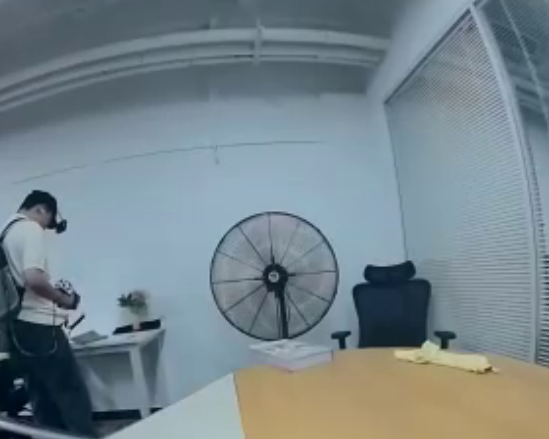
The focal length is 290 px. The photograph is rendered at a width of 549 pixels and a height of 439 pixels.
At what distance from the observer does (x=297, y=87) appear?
2684 millimetres

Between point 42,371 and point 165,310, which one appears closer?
point 42,371

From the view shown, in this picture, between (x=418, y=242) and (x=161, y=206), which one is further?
(x=161, y=206)

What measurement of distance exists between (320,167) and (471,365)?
202.6 cm

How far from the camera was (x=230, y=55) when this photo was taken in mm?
2238

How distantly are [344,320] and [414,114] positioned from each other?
1591 mm

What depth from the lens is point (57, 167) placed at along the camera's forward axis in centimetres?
225.1

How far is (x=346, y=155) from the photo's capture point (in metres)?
2.53

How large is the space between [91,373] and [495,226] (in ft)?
9.62

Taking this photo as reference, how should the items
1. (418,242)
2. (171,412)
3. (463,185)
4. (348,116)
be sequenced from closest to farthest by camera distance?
(171,412)
(463,185)
(418,242)
(348,116)

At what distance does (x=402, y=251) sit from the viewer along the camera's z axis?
2.21 meters

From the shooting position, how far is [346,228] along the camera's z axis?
7.747 feet

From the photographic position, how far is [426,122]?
190.4 cm

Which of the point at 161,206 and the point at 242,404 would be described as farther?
the point at 161,206

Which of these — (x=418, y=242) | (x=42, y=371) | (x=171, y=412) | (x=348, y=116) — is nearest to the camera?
(x=171, y=412)

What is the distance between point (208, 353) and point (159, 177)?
1448 millimetres

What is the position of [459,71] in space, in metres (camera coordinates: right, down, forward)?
(1.027, -0.902, 1.560)

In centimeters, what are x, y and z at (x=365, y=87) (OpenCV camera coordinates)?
(82.5, -125.4, 275.0)

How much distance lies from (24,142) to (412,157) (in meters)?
3.19

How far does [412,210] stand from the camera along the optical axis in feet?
6.80

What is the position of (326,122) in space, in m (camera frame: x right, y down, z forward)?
(0.439, -0.843, 2.611)

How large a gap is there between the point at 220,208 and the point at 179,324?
95.3 cm

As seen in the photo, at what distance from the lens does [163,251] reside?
2.20m
